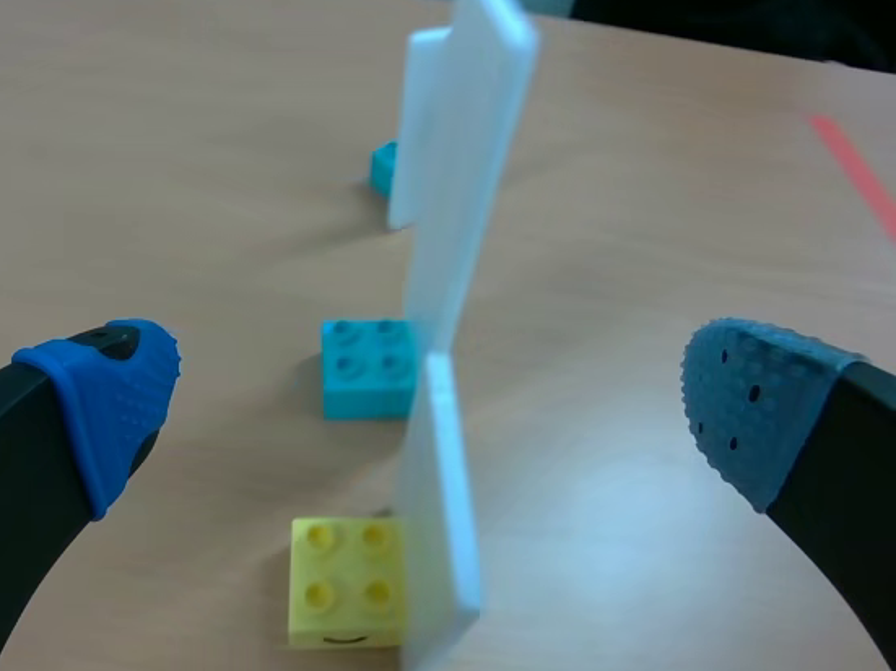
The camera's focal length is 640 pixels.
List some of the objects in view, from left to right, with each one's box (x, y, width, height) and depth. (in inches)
- yellow toy block: [288, 518, 119, 130]; 6.8 in
- blue toy block: [322, 318, 96, 101]; 8.7 in
- blue toy block: [369, 141, 28, 59]; 12.0 in
- red tape strip: [810, 115, 86, 127]; 15.5 in

